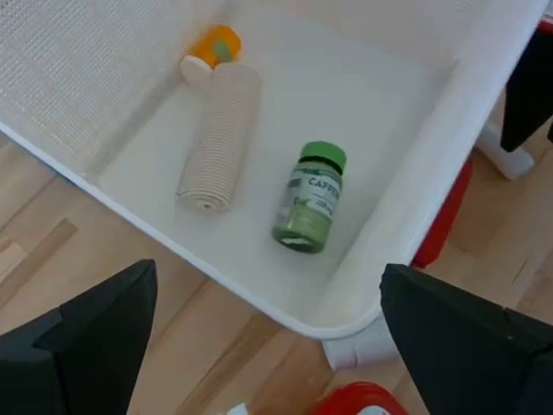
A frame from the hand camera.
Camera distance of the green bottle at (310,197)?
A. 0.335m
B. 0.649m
A.
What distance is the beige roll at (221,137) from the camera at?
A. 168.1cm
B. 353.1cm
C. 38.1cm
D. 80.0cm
C.
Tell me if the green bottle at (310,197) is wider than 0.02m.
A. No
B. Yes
B.
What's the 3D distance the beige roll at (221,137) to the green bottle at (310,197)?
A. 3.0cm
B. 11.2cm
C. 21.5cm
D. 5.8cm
B.
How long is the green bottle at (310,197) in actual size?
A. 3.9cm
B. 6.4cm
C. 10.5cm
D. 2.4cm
C.
